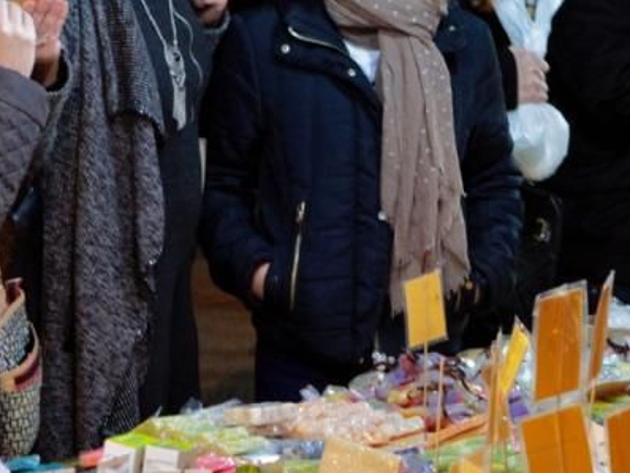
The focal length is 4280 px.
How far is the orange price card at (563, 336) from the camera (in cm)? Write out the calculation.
Opposite edges: (559, 286), (559, 398)
Physical span ≈ 15.2 cm
Span in pixels = 398 - 286 = 112 px
Depth = focal length · physical span / span in pixels = 4280 · 15.2 / 112 = 580.9 cm
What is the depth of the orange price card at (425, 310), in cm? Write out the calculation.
Opposite edges: (421, 274), (427, 348)
Physical span ≈ 12.2 cm
Span in pixels = √((427 - 421)² + (348 - 274)²) = 74 px
Depth = focal length · physical span / span in pixels = 4280 · 12.2 / 74 = 705.6 cm
